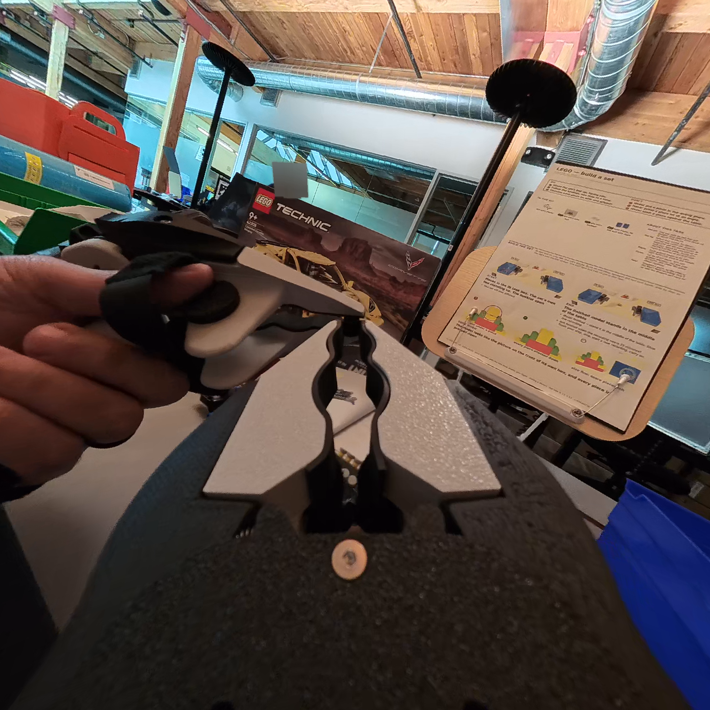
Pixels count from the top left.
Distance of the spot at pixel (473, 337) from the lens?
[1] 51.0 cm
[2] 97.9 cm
[1]
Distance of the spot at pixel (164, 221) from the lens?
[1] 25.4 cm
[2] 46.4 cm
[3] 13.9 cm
[3]
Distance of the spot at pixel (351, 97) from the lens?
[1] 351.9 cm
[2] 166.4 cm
[1]
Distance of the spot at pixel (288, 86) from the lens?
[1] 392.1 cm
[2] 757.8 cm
[1]
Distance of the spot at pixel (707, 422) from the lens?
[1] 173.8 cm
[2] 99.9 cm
[2]
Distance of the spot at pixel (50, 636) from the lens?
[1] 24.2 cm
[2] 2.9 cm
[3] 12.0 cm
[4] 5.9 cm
[3]
